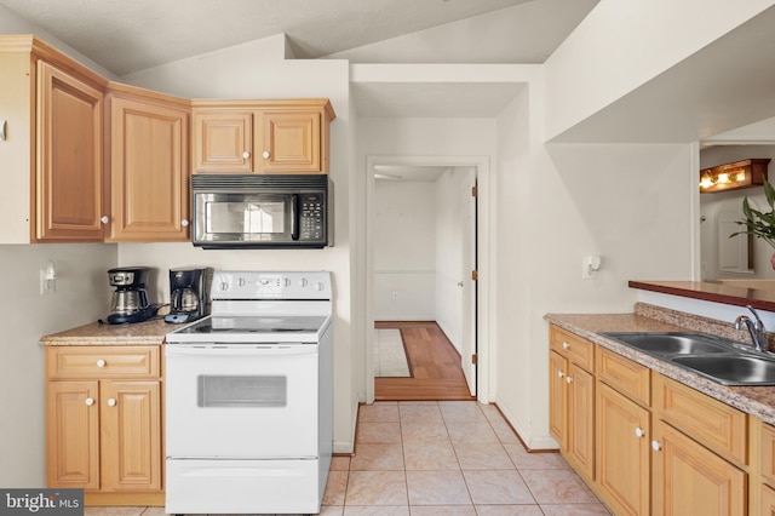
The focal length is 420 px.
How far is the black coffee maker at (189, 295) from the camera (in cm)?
240.4
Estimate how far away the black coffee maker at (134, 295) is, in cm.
234.0
